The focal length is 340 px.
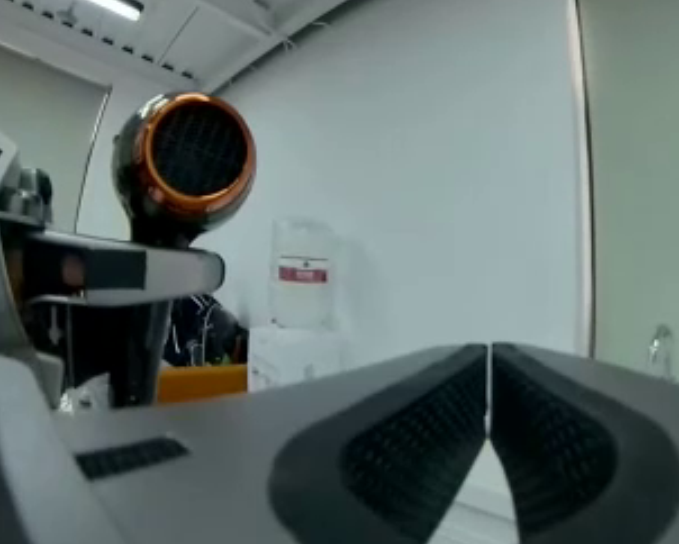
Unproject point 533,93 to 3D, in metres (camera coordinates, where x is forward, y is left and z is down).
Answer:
(0.875, -0.606, -0.579)

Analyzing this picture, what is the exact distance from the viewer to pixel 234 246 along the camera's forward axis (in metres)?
2.47

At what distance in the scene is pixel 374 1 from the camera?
1.56 m

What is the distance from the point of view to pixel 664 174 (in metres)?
0.67

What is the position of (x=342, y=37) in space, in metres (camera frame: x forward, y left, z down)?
(1.740, 0.082, -1.326)

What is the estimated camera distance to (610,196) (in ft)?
2.67

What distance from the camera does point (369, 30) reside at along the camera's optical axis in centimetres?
155.7

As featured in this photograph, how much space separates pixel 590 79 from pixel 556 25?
0.24m

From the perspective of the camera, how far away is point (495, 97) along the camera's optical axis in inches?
38.91

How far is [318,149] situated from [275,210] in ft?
1.52

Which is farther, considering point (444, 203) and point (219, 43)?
point (219, 43)

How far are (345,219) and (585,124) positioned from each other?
43.00 inches

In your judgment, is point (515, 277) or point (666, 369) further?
point (515, 277)

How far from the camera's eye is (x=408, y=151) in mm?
1300

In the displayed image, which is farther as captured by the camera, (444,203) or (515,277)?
(444,203)

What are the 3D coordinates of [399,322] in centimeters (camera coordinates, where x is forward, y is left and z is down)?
(132.5, -21.5, 19.4)

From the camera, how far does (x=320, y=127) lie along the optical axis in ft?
5.89

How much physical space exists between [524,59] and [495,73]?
0.12 metres

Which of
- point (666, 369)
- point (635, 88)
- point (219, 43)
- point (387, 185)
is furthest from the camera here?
point (219, 43)

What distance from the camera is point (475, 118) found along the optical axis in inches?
41.56

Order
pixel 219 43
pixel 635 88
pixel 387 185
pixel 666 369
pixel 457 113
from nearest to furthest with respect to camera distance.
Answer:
pixel 666 369
pixel 635 88
pixel 457 113
pixel 387 185
pixel 219 43

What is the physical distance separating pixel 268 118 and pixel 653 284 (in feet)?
7.79

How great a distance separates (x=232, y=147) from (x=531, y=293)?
38.18 inches
